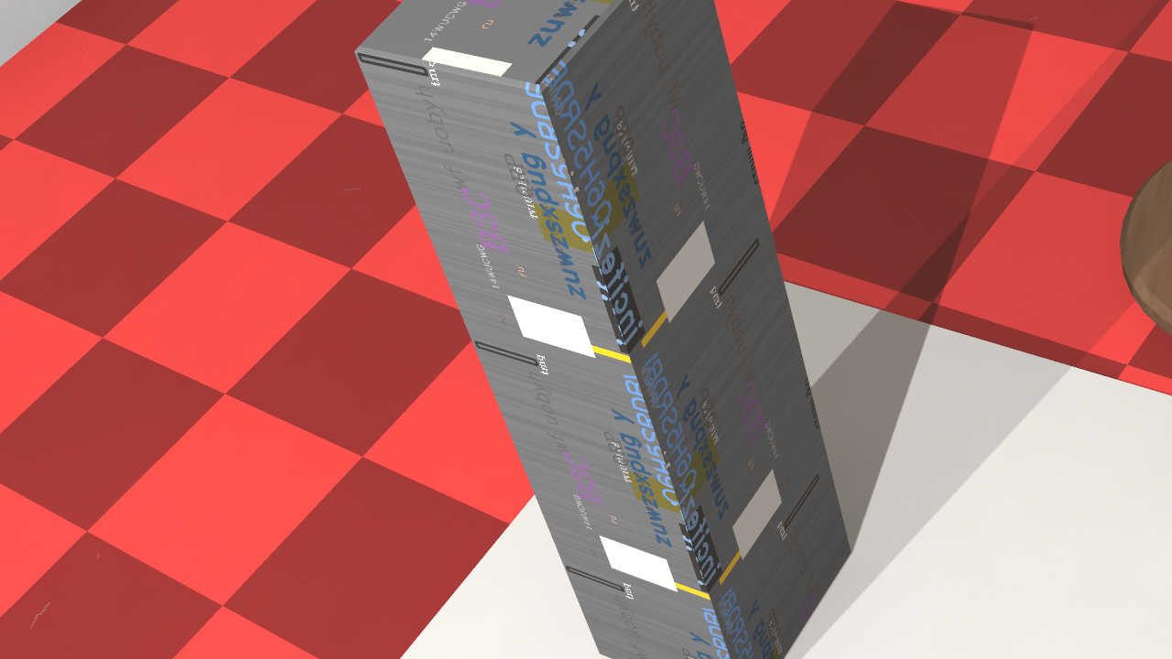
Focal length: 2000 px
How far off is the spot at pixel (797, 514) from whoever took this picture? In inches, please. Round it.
17 inches
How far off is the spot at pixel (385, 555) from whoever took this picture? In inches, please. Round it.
20 inches
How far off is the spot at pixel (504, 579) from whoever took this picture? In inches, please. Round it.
19 inches
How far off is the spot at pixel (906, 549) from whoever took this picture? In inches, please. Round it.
18 inches
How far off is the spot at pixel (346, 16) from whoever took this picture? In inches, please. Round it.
27 inches
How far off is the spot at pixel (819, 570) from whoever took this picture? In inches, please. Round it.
18 inches
